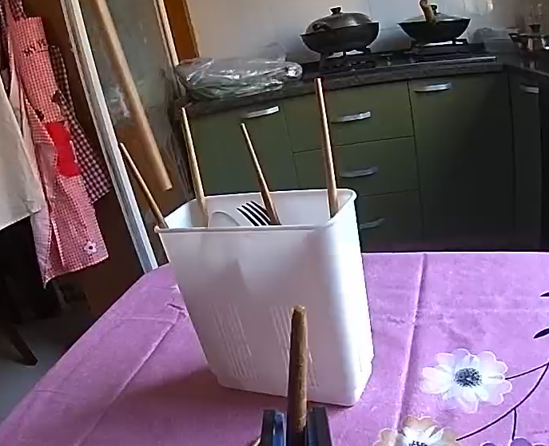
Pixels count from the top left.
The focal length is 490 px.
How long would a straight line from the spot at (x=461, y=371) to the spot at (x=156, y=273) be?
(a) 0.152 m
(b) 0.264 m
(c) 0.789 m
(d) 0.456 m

(d)

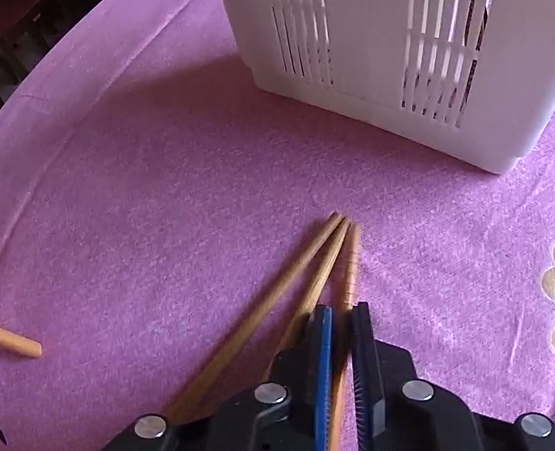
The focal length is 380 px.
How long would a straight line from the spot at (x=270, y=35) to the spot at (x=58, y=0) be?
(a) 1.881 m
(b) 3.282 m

(a)

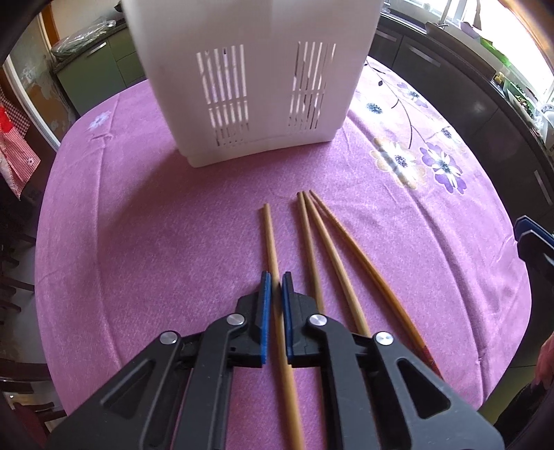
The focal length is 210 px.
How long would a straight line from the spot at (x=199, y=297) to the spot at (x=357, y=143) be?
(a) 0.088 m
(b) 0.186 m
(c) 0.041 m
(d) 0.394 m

(b)

